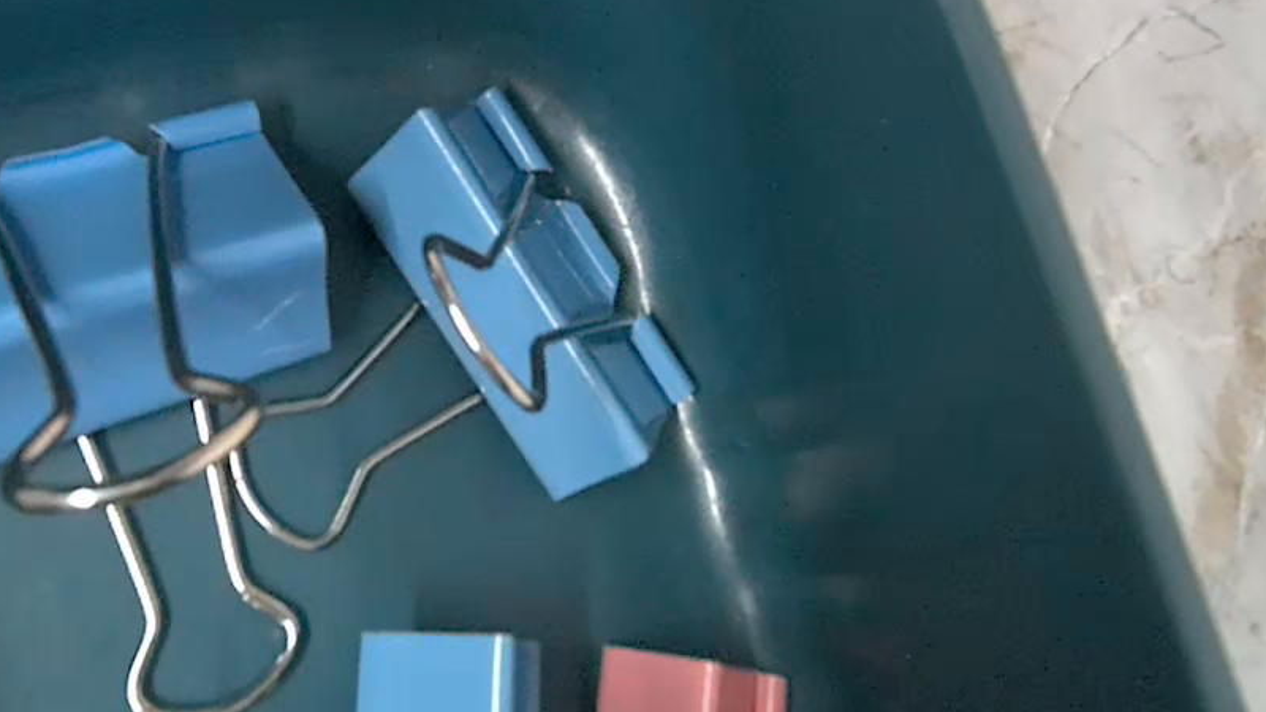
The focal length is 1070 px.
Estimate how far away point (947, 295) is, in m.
0.12
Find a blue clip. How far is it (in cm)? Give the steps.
Position in the image: (500, 250)
Edge pixels: (411, 119), (641, 462)
Apparent span = √((641 − 411)² + (462 − 119)²) = 413 px
Physical span ≈ 5.1 cm
Distance from the camera = focal length × physical span ÷ apparent span = 1070 × 5.1 ÷ 413 = 13.2 cm
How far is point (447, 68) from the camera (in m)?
0.15
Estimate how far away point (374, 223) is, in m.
0.15
